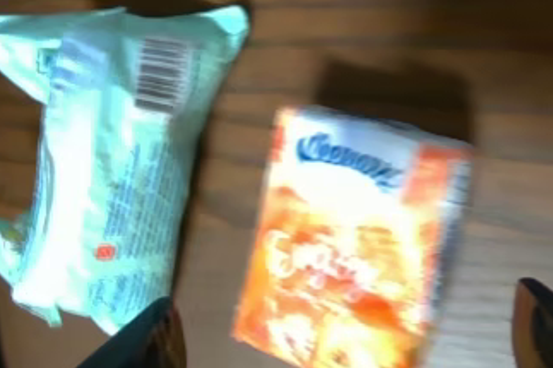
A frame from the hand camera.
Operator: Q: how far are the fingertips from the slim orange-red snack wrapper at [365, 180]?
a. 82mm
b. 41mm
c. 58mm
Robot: c
